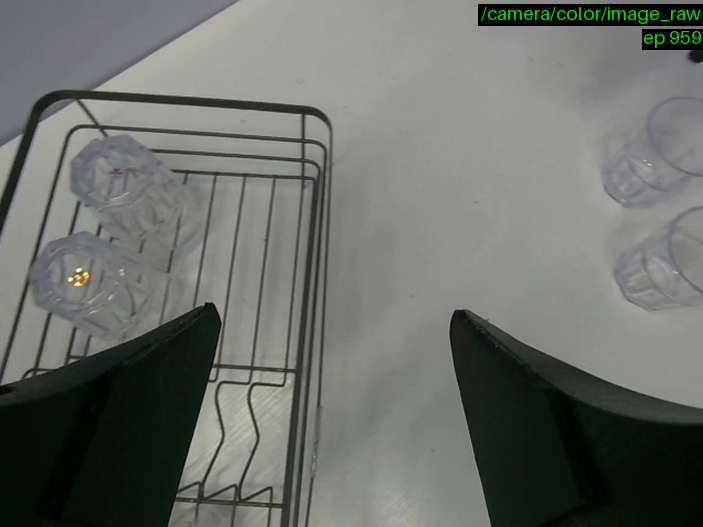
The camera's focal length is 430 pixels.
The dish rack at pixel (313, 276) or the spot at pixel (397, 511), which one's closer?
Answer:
the spot at pixel (397, 511)
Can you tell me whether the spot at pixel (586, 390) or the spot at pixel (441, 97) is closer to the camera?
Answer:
the spot at pixel (586, 390)
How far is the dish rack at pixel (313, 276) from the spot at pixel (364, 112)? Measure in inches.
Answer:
approx. 7.9 inches
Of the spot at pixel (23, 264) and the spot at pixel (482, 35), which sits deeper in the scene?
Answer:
the spot at pixel (482, 35)
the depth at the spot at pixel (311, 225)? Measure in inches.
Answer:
approx. 17.3 inches
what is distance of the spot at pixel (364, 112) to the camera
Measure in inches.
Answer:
approx. 19.2 inches
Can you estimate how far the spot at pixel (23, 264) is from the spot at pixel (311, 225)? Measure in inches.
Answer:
approx. 11.5 inches
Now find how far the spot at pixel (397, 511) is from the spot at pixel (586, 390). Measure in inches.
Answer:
approx. 13.8 inches
